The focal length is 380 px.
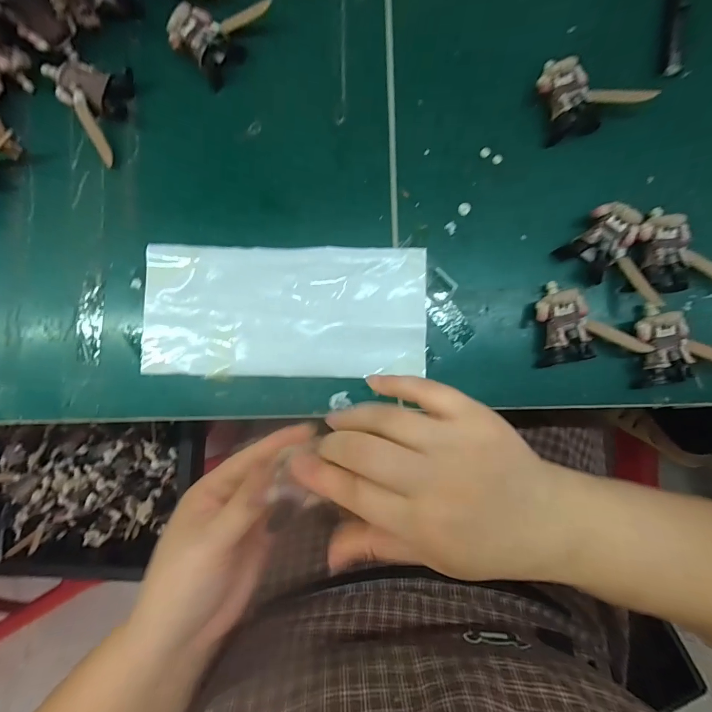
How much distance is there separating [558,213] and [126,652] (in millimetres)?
410

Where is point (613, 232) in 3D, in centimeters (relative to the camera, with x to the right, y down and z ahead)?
(18.6, -8.9, 27.1)

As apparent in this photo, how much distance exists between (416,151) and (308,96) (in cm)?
9.6

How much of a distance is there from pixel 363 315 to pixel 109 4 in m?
0.311

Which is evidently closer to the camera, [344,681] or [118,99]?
[344,681]

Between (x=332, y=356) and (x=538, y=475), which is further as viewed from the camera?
(x=332, y=356)

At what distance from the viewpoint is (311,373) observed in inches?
11.32

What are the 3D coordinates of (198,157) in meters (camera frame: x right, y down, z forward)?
(-0.125, -0.157, 0.297)

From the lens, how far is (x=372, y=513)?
181 mm

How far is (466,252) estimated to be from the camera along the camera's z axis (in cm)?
29.0

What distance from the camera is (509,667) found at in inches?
8.02

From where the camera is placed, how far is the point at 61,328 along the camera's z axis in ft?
0.951

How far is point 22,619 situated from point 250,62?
97.9 cm

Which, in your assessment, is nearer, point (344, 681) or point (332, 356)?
point (344, 681)

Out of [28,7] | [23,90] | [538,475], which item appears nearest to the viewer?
[538,475]

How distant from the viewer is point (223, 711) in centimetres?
19.4

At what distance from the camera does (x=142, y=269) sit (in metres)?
0.291

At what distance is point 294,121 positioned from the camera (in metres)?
0.296

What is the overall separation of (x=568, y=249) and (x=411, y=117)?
0.519ft

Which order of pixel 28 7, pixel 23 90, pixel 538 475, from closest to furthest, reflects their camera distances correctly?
pixel 538 475
pixel 28 7
pixel 23 90

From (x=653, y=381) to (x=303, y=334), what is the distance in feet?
0.834

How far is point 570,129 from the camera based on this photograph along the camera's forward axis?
28.5cm

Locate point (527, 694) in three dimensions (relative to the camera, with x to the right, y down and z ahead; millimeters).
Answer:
(87, 171, 190)
